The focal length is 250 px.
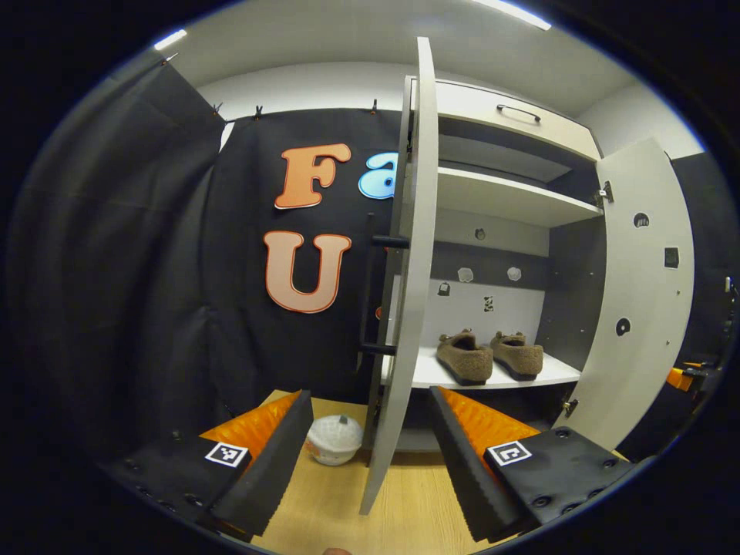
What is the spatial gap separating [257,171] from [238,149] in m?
0.195

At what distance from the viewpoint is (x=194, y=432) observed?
1.990 feet

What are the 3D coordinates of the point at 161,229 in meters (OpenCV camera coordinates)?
(-0.742, -0.201, 0.629)

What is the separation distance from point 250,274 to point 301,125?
0.762 m

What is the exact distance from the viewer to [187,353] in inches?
27.27

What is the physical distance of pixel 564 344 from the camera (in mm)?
501

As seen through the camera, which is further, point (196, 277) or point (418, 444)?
point (196, 277)

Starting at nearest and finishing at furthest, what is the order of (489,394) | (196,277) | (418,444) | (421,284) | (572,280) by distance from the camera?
(421,284) → (418,444) → (572,280) → (489,394) → (196,277)

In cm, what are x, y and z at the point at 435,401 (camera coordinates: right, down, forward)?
(3.9, 8.3, 12.5)

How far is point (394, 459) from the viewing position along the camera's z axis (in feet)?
1.561

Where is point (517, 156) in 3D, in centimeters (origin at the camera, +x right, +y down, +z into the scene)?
(42.5, -39.8, 53.7)

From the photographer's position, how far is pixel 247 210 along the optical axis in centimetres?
87.0

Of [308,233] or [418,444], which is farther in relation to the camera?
[308,233]

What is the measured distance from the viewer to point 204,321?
2.572ft

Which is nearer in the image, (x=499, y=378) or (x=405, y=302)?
(x=405, y=302)

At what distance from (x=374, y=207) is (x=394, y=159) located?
0.804ft

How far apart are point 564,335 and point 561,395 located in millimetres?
191

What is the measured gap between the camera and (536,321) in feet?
2.186

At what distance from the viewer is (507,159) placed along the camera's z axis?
0.573 meters

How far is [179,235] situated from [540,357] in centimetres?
117.0

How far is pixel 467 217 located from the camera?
68.3 centimetres

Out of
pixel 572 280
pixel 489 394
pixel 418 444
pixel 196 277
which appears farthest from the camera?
pixel 196 277

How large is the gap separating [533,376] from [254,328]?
3.074ft
